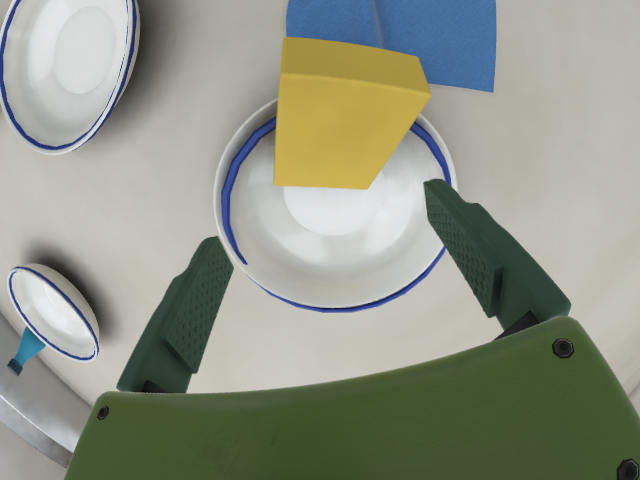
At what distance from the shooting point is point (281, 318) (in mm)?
379

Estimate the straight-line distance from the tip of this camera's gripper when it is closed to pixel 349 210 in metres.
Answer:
0.151

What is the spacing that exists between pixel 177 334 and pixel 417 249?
233 mm

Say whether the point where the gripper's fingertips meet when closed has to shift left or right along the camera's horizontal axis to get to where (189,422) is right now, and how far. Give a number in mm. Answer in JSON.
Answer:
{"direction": "left", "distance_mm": 25}

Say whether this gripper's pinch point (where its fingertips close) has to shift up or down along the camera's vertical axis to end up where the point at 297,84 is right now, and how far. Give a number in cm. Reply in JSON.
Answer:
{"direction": "up", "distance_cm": 7.0}

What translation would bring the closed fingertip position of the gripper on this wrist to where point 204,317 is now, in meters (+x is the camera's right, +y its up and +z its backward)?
(-0.049, -0.038, 0.031)

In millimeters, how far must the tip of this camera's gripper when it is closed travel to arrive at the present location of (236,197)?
136

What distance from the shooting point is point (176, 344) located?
0.093 metres

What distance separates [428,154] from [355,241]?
0.117 metres

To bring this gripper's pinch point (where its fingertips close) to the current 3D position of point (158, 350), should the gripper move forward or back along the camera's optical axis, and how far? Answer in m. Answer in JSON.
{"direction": "back", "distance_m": 0.059}

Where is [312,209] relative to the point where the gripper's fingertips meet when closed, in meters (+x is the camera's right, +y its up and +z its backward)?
(-0.008, 0.024, -0.146)

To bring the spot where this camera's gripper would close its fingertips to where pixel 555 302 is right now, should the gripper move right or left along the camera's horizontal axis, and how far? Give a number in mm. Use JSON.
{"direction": "right", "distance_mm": 56}

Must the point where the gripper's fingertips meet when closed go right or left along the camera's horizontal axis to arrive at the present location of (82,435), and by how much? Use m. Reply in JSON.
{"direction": "left", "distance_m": 0.056}

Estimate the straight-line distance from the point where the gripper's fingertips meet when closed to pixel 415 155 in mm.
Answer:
148

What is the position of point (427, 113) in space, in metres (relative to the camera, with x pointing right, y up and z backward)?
(0.100, 0.117, -0.248)

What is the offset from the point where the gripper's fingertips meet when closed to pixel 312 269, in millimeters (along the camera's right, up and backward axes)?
(-9, -37, -162)

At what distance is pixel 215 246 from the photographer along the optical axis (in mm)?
141

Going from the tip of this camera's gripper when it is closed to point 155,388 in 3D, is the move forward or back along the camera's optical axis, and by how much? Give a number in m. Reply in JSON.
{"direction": "back", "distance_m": 0.074}

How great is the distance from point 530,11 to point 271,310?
460 mm

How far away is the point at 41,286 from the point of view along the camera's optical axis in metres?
0.352
